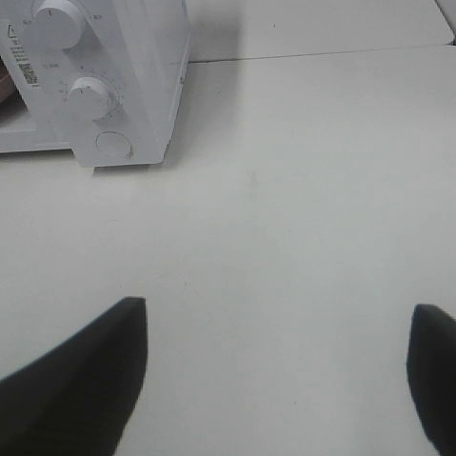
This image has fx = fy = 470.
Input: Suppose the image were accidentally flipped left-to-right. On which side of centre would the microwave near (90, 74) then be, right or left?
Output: Right.
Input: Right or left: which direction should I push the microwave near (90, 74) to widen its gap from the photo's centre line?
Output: Left.
